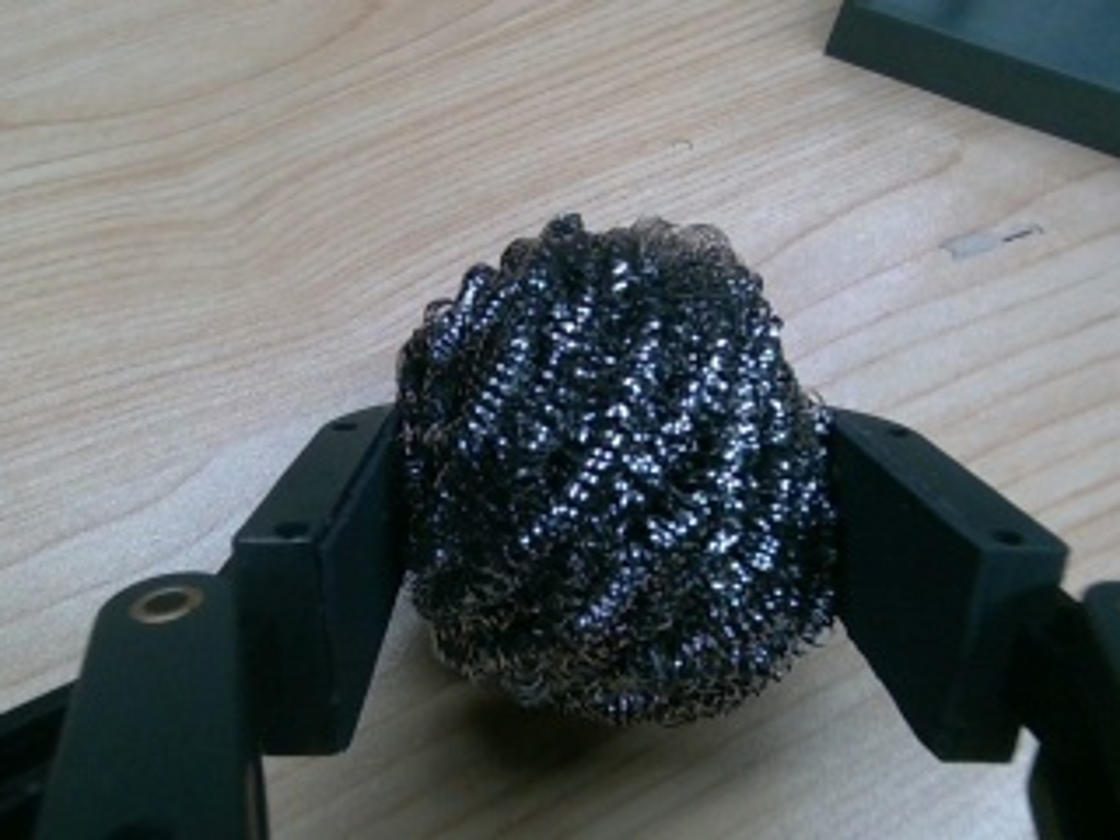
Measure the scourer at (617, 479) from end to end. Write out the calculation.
Actual size ~ 5.2 cm
Endpoints: (604, 237), (632, 722)
Size in the image = sqrt((632 - 604)**2 + (722 - 237)**2) = 486 px
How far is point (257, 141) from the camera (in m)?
0.155
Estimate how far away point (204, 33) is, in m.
0.168
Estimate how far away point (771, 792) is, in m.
0.110
